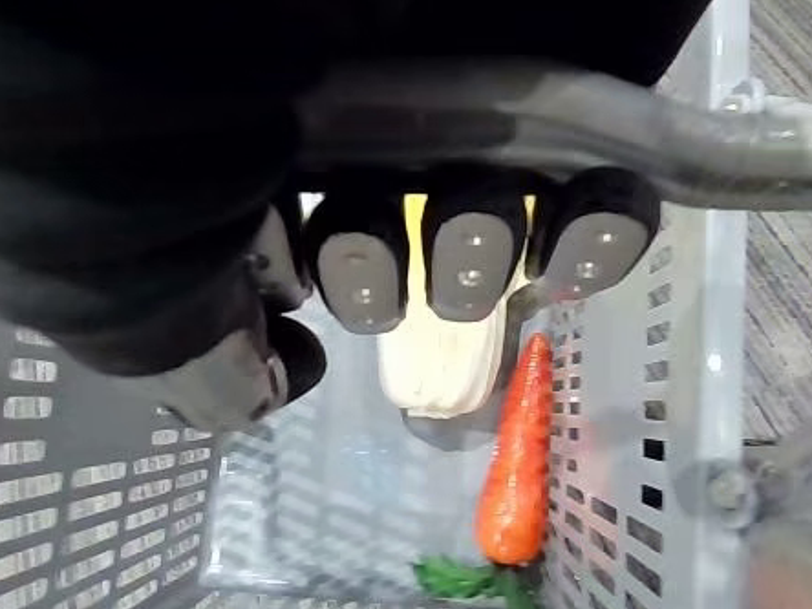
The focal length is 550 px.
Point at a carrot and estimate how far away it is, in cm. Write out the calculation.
Location: (514, 500)
Endpoints: (503, 564), (542, 333)
Size in the image = √((542 - 503)² + (564 - 333)²) = 234 px
True size ≈ 14.4 cm
Depth = focal length × true size / size in the image = 550 × 14.4 / 234 = 33.8 cm
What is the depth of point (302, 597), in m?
0.33
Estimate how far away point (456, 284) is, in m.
0.09
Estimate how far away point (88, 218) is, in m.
0.05
